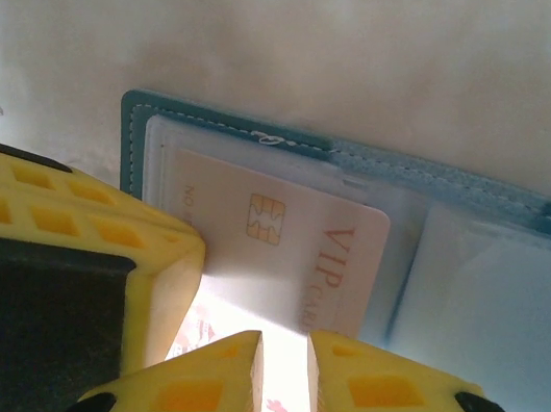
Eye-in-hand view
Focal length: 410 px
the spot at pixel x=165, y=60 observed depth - 0.103 m
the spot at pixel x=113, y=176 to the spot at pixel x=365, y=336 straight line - 0.085 m
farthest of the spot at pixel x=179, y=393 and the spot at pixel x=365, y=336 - The spot at pixel x=365, y=336
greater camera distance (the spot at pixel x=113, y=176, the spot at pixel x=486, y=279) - The spot at pixel x=113, y=176
